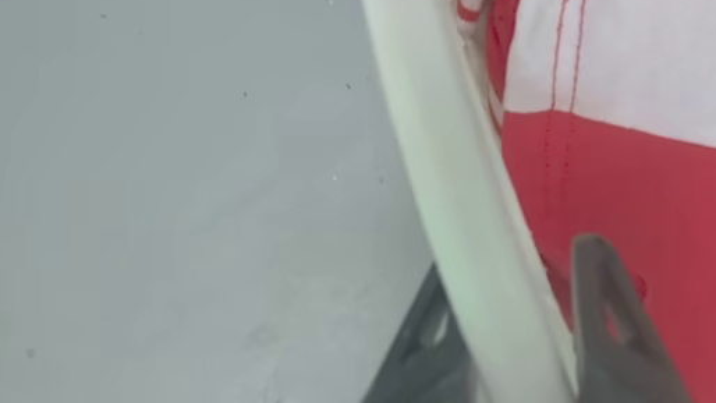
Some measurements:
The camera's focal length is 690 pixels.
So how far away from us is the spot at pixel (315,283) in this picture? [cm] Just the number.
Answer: 34.0
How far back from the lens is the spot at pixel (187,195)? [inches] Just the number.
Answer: 14.2
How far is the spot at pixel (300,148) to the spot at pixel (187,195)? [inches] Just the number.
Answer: 2.3
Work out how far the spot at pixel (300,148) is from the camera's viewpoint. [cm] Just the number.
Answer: 35.2
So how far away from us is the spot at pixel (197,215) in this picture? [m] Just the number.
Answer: 0.361
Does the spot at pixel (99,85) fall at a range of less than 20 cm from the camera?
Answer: No
